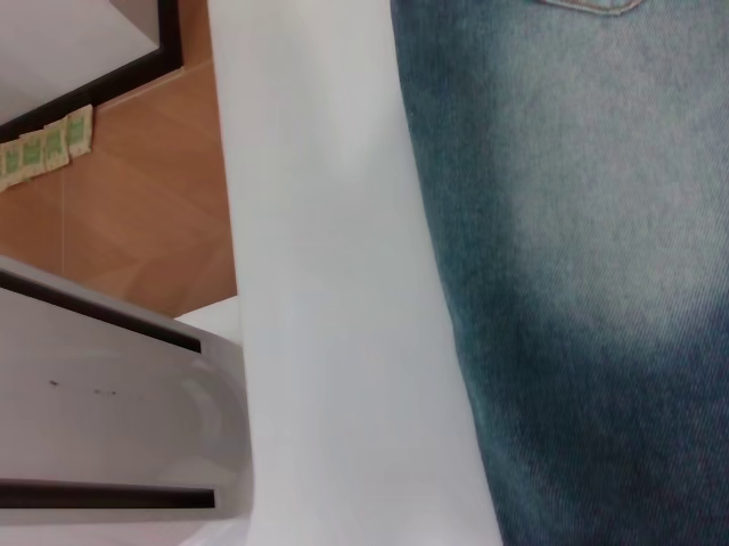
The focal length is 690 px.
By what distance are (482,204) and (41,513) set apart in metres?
0.376

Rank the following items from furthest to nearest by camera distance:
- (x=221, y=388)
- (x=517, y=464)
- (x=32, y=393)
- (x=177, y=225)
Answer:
(x=177, y=225) → (x=221, y=388) → (x=32, y=393) → (x=517, y=464)

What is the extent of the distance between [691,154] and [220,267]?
108.0 cm

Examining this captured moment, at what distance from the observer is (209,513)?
609 millimetres

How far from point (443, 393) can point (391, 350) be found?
26mm

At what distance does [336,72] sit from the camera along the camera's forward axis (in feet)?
0.992

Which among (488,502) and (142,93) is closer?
(488,502)

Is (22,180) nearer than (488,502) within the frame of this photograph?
No

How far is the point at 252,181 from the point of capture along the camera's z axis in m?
0.303

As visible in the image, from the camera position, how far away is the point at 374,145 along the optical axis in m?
0.284

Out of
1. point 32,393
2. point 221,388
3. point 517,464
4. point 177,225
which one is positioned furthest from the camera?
point 177,225

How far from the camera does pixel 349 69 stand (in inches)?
11.81

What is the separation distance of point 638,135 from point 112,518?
0.456 meters

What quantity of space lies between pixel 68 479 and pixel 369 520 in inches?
12.91

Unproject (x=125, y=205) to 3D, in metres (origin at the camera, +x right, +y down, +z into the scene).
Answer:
(-0.491, -0.139, 1.383)

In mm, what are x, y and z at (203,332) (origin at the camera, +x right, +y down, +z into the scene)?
(-178, 61, 728)

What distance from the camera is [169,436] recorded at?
60.2cm

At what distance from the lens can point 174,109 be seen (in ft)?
4.607

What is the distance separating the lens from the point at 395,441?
244 millimetres

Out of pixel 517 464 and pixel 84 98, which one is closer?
pixel 517 464

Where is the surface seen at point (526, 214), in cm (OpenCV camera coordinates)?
(5.6, -2.2, 24.9)

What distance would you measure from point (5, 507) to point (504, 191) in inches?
14.77

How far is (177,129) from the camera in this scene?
54.53 inches
